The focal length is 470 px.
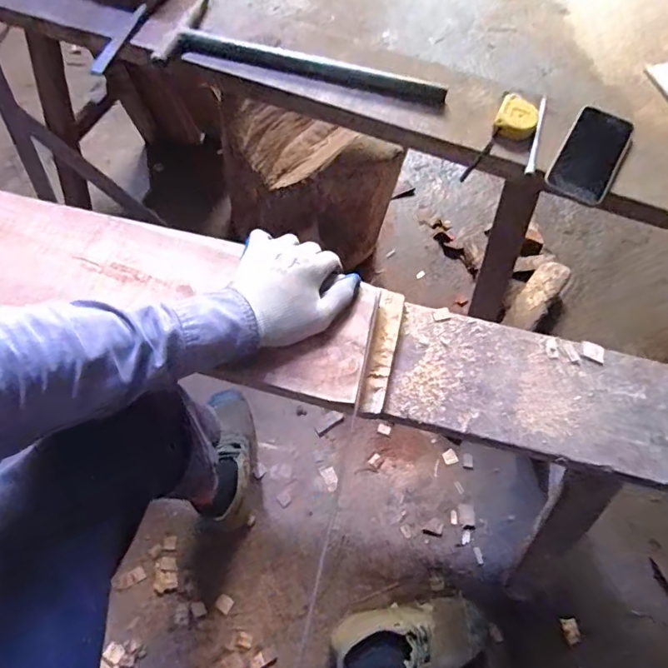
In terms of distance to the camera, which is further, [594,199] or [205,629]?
[205,629]

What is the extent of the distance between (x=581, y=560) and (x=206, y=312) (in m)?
0.788

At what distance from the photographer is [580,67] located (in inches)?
58.19

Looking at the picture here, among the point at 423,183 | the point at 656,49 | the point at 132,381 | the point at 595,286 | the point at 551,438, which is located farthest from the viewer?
the point at 656,49

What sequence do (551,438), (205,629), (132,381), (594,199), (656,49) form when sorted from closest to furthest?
(132,381) → (551,438) → (594,199) → (205,629) → (656,49)

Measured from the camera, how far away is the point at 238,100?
0.825 metres

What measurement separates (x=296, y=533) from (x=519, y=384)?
542mm

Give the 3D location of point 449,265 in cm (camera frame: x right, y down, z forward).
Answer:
(27.8, -16.6, 113.8)

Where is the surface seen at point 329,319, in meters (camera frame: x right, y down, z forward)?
(-0.004, -0.014, 0.454)

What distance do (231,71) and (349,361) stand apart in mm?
495

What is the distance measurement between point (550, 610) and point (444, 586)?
0.177 metres

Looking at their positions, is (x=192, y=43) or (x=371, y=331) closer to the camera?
(x=371, y=331)

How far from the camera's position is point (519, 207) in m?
0.730

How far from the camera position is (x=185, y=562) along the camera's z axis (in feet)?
2.704

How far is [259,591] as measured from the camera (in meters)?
0.809

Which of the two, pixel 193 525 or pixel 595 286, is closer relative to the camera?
pixel 193 525

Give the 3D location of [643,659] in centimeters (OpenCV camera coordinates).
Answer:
(50.5, 53.1, 77.1)

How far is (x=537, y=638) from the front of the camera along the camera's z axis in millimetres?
787

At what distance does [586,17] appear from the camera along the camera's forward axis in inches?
63.97

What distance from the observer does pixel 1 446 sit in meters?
0.310

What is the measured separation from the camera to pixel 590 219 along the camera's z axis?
47.99 inches

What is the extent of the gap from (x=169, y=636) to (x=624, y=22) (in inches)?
84.82

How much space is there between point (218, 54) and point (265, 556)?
81.4cm
